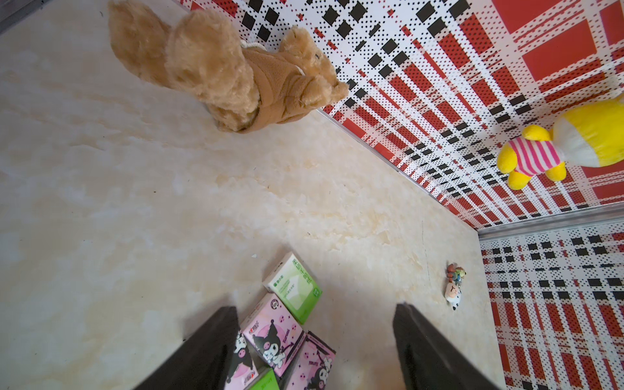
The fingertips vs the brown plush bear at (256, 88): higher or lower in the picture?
lower
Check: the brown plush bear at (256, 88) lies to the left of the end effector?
yes
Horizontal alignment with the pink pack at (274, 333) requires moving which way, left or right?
left
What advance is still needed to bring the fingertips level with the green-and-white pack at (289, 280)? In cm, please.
15.3 centimetres
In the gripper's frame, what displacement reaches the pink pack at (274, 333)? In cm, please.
left: 4.9 centimetres, down: 17.5 centimetres and forward: 10.2 centimetres
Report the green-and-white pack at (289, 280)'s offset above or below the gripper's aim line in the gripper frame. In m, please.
down: 0.147 metres
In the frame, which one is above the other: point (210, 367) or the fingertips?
the fingertips
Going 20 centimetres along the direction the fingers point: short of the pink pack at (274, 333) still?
no
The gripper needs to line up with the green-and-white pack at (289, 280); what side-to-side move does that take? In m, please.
left: 0.034 metres
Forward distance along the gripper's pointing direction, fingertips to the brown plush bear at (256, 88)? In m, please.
0.232 metres
